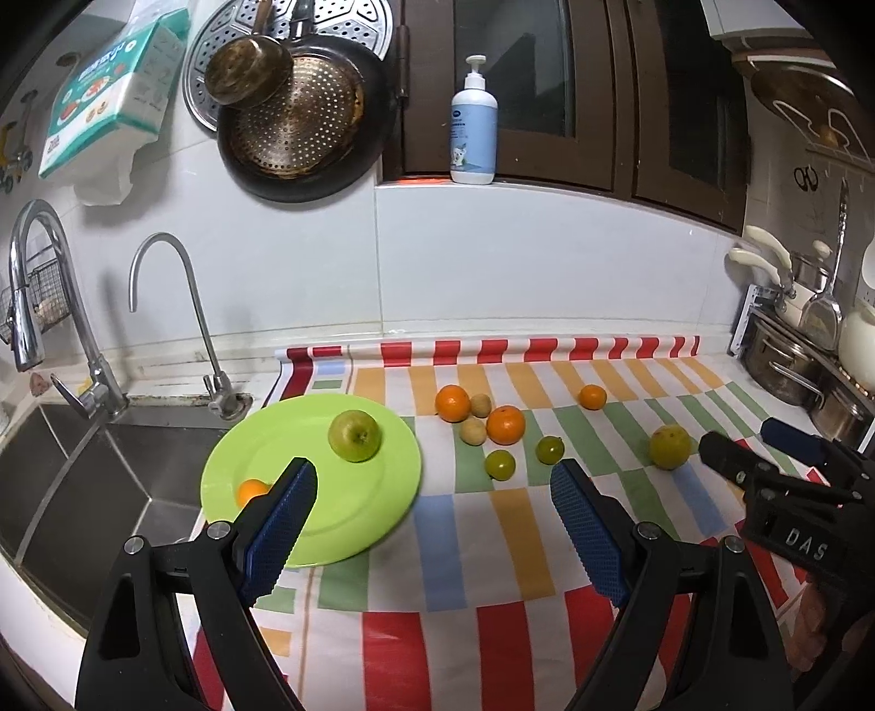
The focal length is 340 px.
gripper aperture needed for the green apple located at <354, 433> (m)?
0.051 m
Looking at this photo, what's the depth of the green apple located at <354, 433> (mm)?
301 mm
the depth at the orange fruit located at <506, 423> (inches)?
13.1 in
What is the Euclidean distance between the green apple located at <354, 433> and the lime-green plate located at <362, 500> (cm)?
6.2 cm
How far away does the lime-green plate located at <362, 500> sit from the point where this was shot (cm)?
27.7 cm
